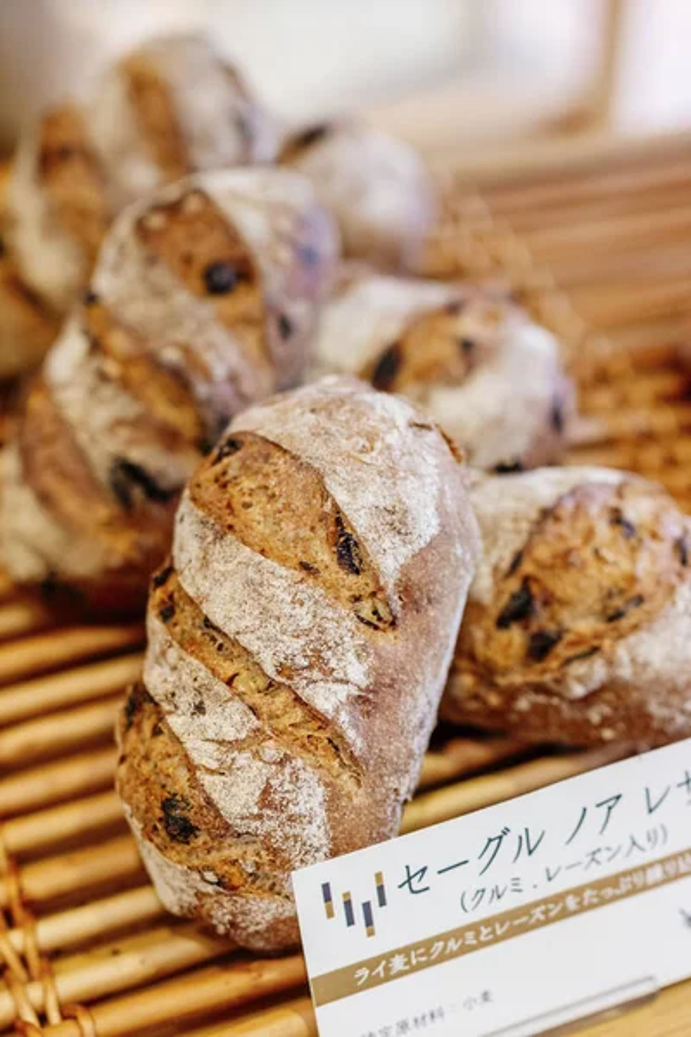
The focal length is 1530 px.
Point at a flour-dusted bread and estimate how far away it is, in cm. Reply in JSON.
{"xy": [294, 654], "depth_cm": 38.0}
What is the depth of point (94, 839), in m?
0.466
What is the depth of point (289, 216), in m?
0.516
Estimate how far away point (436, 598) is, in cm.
39.7
